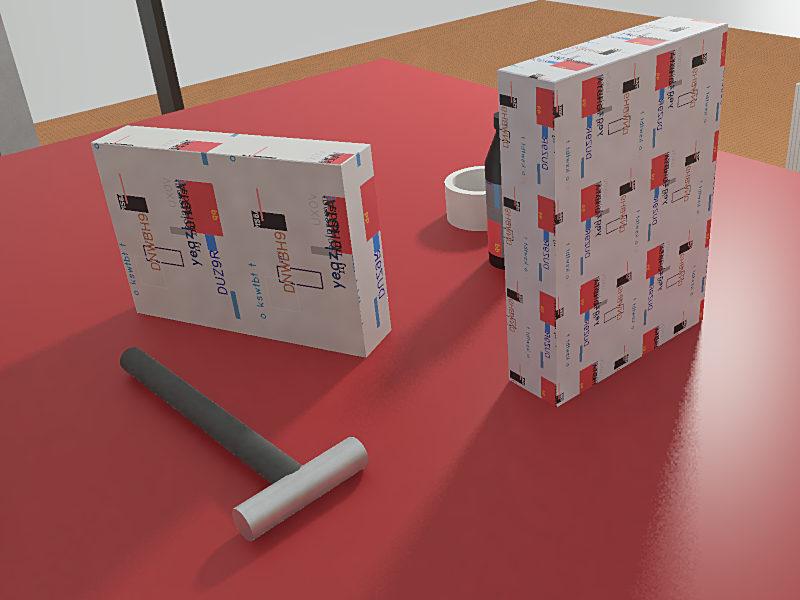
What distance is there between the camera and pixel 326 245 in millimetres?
797

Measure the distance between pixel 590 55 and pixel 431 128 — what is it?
2.552ft

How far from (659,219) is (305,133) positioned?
84.2 cm

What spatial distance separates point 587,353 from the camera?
74.6cm

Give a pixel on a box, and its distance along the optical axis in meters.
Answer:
[607,199], 0.692 meters

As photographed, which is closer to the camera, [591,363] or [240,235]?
[591,363]

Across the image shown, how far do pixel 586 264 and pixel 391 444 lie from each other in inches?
8.49

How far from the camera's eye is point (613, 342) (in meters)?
0.765

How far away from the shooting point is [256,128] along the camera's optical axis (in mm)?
1517

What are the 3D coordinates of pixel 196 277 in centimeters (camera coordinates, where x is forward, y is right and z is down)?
(89.5, -20.7, -2.3)

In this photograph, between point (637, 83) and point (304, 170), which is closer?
point (637, 83)

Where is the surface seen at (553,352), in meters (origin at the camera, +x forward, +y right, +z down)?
(0.722, 0.126, 0.043)

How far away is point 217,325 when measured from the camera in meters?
0.915

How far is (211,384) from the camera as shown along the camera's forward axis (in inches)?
32.56

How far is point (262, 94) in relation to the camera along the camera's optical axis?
170.6cm

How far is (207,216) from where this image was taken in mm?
847

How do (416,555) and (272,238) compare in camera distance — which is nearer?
(416,555)

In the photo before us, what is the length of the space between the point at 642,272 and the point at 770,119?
357.2 centimetres
